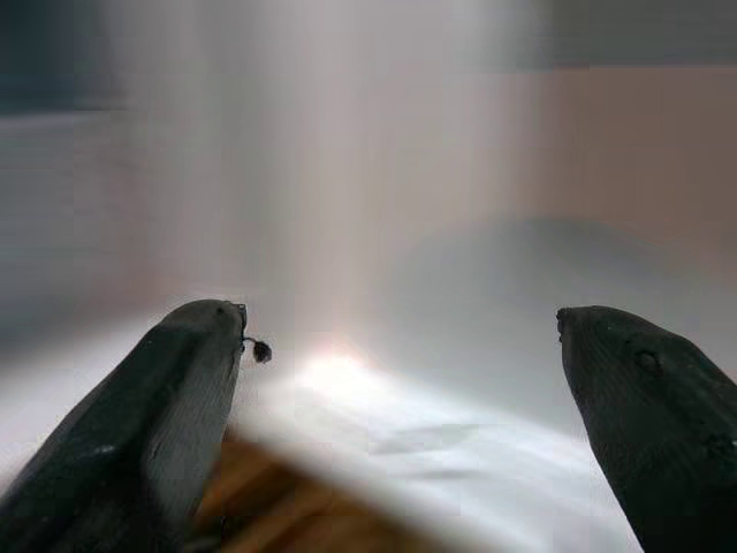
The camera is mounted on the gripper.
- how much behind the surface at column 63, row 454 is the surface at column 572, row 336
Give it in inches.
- Roughly 1.5 in
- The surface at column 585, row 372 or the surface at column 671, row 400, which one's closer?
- The surface at column 671, row 400
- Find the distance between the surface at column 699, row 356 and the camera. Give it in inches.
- Roughly 2.8 in
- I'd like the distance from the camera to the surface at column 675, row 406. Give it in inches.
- Roughly 2.6 in
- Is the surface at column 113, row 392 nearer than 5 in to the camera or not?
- Yes
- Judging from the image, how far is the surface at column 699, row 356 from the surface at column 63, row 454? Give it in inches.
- Roughly 3.5 in
